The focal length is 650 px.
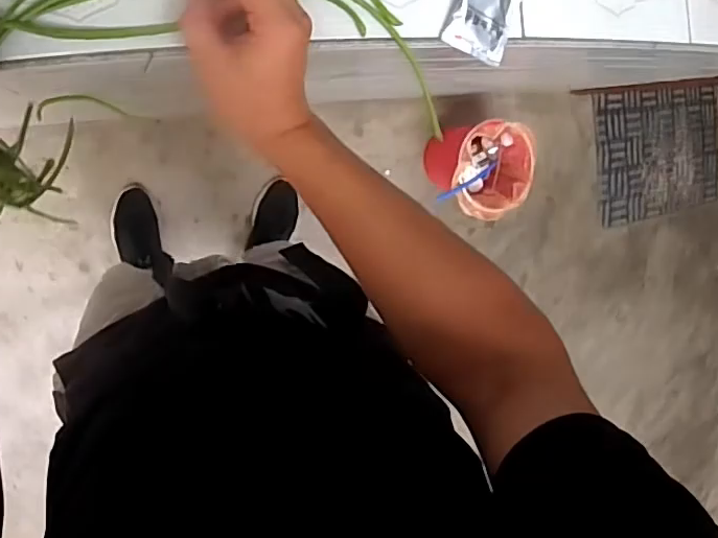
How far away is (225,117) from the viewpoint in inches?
16.46

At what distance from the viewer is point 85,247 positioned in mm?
1432

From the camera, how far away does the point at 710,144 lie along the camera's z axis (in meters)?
2.118

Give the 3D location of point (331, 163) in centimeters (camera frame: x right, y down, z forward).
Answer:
(-1.8, -7.1, 42.9)

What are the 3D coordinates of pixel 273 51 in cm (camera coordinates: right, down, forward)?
(-5.2, -13.8, 39.0)

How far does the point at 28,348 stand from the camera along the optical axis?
1365 millimetres

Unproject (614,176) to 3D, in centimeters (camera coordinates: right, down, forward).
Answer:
(84.3, -26.8, 196.8)

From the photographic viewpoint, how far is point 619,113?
1931 millimetres

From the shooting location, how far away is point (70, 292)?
4.562 ft

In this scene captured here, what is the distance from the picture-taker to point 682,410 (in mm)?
2407

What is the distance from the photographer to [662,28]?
2.038 feet

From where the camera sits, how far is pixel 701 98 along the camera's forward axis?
6.707 feet
